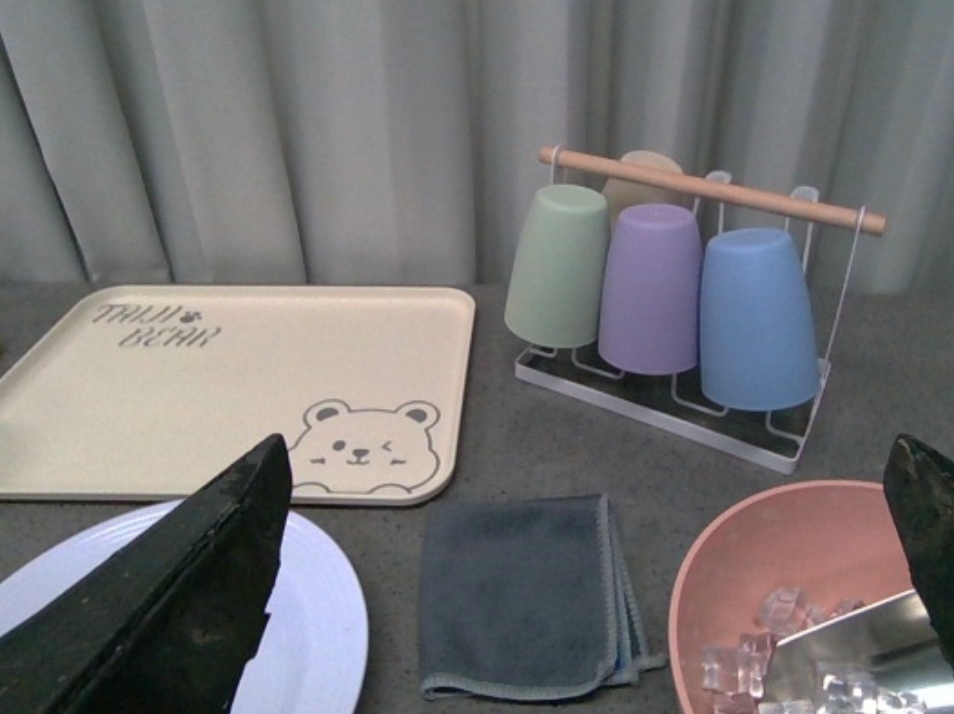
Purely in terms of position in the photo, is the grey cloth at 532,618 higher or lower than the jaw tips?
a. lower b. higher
a. lower
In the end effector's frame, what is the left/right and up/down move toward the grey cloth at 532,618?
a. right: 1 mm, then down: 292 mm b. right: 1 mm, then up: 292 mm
a. right: 1 mm, then down: 292 mm
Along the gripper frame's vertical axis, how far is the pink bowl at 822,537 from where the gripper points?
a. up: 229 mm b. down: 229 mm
b. down: 229 mm
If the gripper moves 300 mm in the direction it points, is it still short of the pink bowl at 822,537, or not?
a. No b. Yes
a. No
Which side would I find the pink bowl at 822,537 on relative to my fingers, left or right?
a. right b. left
a. right
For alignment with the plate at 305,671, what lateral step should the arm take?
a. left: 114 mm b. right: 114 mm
a. left: 114 mm
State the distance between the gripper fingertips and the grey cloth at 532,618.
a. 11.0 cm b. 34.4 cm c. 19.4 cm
b. 34.4 cm
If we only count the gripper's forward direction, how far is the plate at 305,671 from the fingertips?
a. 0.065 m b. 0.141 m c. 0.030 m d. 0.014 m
b. 0.141 m
